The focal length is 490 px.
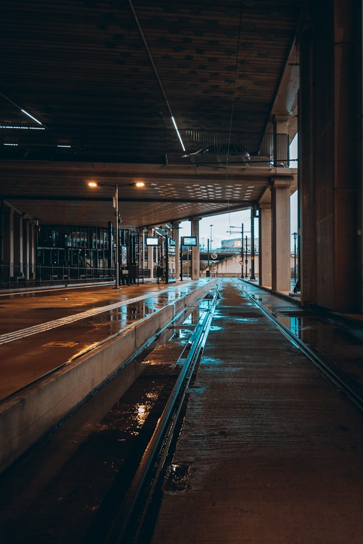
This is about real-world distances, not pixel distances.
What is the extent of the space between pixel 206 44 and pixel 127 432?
16.2m

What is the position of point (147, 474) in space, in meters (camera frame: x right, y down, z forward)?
(-0.23, 1.37, 3.33)

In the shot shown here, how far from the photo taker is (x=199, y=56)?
18455mm

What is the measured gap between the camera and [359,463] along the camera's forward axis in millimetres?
3366

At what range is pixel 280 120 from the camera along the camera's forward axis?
25.6 metres

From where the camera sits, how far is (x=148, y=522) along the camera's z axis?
2.70m

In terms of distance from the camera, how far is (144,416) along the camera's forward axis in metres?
4.80

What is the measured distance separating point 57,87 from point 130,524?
2181 centimetres

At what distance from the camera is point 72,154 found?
91.7 ft

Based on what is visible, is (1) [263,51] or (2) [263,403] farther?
(1) [263,51]

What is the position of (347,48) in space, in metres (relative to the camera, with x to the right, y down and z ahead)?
(4.68, -6.28, 13.68)

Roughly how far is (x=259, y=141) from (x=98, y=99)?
10.3 m

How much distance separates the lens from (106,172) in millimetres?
27181

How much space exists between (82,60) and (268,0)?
7441mm

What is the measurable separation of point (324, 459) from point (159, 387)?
9.43 feet

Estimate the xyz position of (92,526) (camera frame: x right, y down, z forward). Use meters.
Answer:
(-0.48, 1.38, 2.69)

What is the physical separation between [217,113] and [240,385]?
70.1 ft

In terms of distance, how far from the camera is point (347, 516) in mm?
2639

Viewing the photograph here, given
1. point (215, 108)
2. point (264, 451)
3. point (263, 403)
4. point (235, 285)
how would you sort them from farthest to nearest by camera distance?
point (235, 285), point (215, 108), point (263, 403), point (264, 451)

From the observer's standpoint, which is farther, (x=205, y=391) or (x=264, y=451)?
(x=205, y=391)

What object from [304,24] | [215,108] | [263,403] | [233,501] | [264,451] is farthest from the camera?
[215,108]

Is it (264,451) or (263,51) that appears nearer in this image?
(264,451)

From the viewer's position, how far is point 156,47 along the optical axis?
1778 cm
